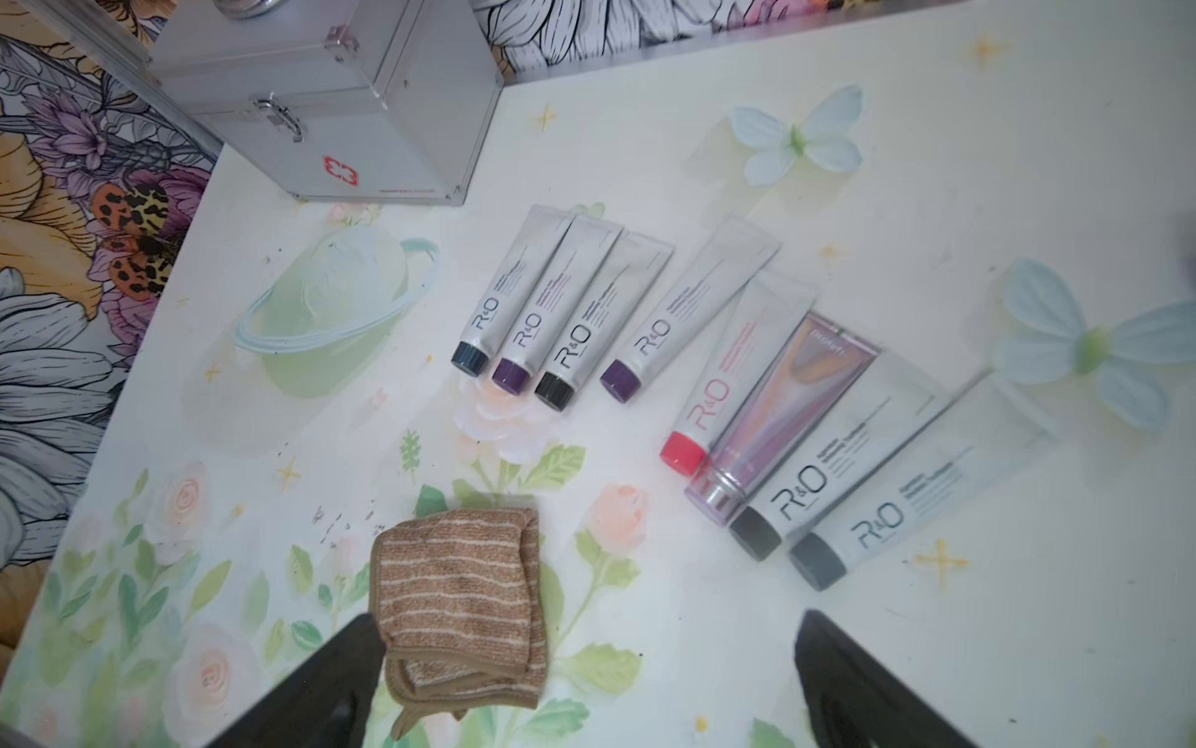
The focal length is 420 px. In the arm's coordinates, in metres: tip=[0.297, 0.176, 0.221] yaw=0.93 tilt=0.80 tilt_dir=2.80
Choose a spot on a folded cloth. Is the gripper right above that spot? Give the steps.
Folded cloth: at (460, 596)
Spot straight below the gripper: (680, 554)
Offset right in the image ≈ -0.151 m
Offset up in the image ≈ -0.029 m
Image right, in the arm's axes = (cos(yaw), sin(yaw)) = (cos(0.93), sin(0.93)) = (0.598, 0.802)
Image up, in the arm's axes = (-sin(yaw), cos(yaw)) = (-0.802, 0.598)
Move = offset right * image right + offset up * image up = -0.151 * (0.598, 0.802) + (-0.029) * (-0.802, 0.598) = (-0.067, -0.138) m
Target = tip + move = (0.297, 0.176) + (-0.067, -0.138) = (0.230, 0.038) m
Length of the move = sqrt((-0.067)^2 + (-0.138)^2) = 0.153 m
Lined up (within 0.02 m)? 0.153 >= 0.02, so no
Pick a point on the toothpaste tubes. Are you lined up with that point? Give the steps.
Toothpaste tubes: at (574, 350)
Spot straight below the gripper: (680, 554)
Offset right in the image ≈ -0.077 m
Offset up in the image ≈ 0.143 m
Image right, in the arm's axes = (cos(yaw), sin(yaw)) = (cos(0.93), sin(0.93)) = (0.598, 0.802)
Image up, in the arm's axes = (-sin(yaw), cos(yaw)) = (-0.802, 0.598)
Move = offset right * image right + offset up * image up = -0.077 * (0.598, 0.802) + 0.143 * (-0.802, 0.598) = (-0.161, 0.024) m
Target = tip + move = (0.297, 0.176) + (-0.161, 0.024) = (0.136, 0.200) m
Length of the move = sqrt((-0.161)^2 + 0.024^2) = 0.163 m
Lined up (within 0.02 m)? 0.163 >= 0.02, so no
